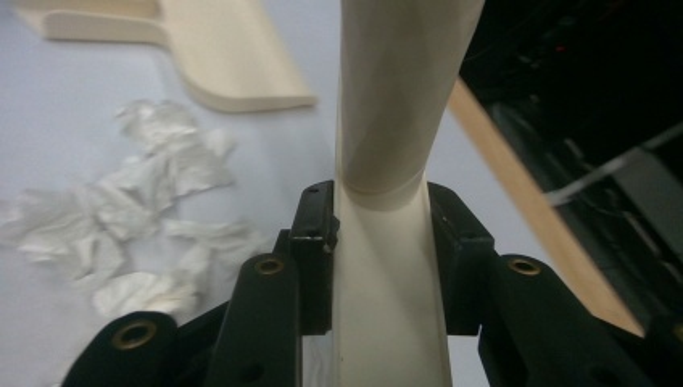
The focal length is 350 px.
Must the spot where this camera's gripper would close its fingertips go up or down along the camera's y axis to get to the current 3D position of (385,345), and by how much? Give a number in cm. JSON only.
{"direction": "down", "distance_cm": 2.3}

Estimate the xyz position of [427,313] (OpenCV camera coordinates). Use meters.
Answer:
(0.019, 0.026, 0.076)

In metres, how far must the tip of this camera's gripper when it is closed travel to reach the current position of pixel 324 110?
0.21

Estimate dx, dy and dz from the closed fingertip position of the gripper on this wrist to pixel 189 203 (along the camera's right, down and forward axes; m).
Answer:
(-0.100, -0.003, 0.097)

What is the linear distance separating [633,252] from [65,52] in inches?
84.00

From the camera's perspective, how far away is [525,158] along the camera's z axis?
66.66 inches

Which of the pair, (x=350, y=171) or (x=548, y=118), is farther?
(x=548, y=118)

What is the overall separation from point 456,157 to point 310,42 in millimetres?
184

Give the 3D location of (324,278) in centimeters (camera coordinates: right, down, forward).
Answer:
(-0.4, 1.9, 7.9)

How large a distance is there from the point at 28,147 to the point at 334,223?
19.7cm

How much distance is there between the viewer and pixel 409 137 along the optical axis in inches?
2.98

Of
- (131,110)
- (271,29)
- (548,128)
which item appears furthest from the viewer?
(548,128)

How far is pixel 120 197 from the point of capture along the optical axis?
19.4 centimetres

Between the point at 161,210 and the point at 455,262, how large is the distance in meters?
0.18

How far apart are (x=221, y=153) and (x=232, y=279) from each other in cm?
8.7

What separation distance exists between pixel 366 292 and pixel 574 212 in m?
1.87

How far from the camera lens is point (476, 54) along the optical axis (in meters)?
1.44

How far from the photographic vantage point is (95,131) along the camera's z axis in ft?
0.68

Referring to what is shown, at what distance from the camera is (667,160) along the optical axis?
1232mm

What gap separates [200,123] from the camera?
0.24 meters

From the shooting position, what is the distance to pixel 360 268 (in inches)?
3.28

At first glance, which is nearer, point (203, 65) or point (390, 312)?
point (390, 312)

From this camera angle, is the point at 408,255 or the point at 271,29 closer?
the point at 408,255

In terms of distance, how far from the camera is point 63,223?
0.579 ft

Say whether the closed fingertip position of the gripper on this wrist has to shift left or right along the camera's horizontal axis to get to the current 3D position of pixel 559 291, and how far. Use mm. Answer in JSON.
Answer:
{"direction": "right", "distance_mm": 31}

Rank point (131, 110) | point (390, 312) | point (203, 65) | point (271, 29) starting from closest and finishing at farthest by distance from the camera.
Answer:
point (390, 312)
point (131, 110)
point (203, 65)
point (271, 29)

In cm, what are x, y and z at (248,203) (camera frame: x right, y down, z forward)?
(-5.9, 0.6, 22.6)
